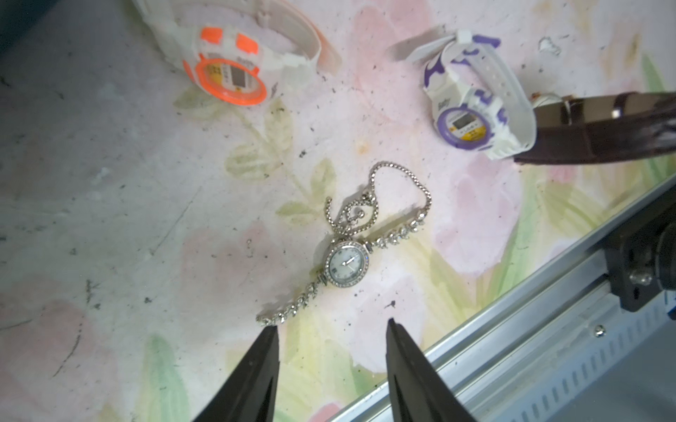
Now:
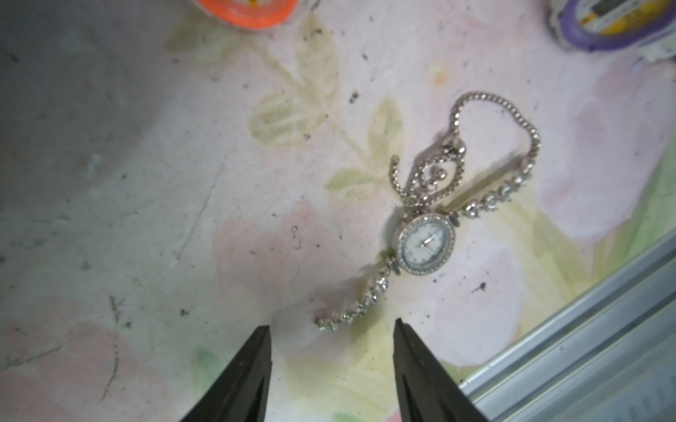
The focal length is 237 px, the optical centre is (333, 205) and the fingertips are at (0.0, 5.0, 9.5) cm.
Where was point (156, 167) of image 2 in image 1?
[149, 183]
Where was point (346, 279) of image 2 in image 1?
[286, 286]
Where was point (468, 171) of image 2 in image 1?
[381, 214]
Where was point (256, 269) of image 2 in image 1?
[214, 270]
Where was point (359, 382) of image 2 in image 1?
[289, 379]
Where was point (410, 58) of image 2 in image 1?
[342, 134]
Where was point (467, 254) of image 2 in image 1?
[380, 276]
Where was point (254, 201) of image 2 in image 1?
[220, 217]
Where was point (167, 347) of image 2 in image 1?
[127, 330]
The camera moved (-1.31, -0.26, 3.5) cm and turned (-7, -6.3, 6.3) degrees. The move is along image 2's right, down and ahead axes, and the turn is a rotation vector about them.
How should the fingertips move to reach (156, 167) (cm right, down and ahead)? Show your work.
Same point in image 1: (149, 183)
Lens distortion: small
With the camera's turn undone = (149, 183) rotated by (7, 6.3, -6.3) degrees = (183, 174)
Shift in x = 183 - 156 = 27 px
Pixels from centre = 183 - 333 = -150 px
Depth = (focal length · move right - pixels from centre · move ahead) / shift = (237 · (-1.31) - (-150) · 3.5) / 27 = (-310.47 - (-525)) / 27 = 214.53 / 27 = 7.9 cm
Right of the camera = (x - centre x) · depth / focal length = (156 - 333) · 7.9 / 237 = -5.9 cm
Down from the camera = (y - centre y) · depth / focal length = (167 - 205) · 7.9 / 237 = -1.3 cm
From the fingertips = (right, down, depth) - fingertips = (-5.9, -1.3, 7.9) - (0.0, 5.0, 9.5) = (-5.9, -6.3, -1.6) cm
Between the fingers? no
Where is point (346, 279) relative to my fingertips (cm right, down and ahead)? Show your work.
Same point in image 1: (286, 286)
Lens distortion: small
With the camera's turn undone = (286, 286) rotated by (7, 6.3, -6.3) degrees = (321, 257)
Shift in x = 321 - 346 = -25 px
Pixels from centre = 321 - 333 = -12 px
Depth = (focal length · move right - pixels from centre · move ahead) / shift = (237 · (-1.31) - (-12) · 3.5) / (-25) = (-310.47 - (-42)) / (-25) = -268.47 / (-25) = 10.7 cm
Right of the camera ≈ 0.6 cm
Down from the camera ≈ 3.1 cm
From the fingertips = (right, down, depth) - fingertips = (0.6, 3.1, 10.7) - (0.0, 5.0, 9.5) = (0.6, -1.9, 1.2) cm
Between the fingers? no
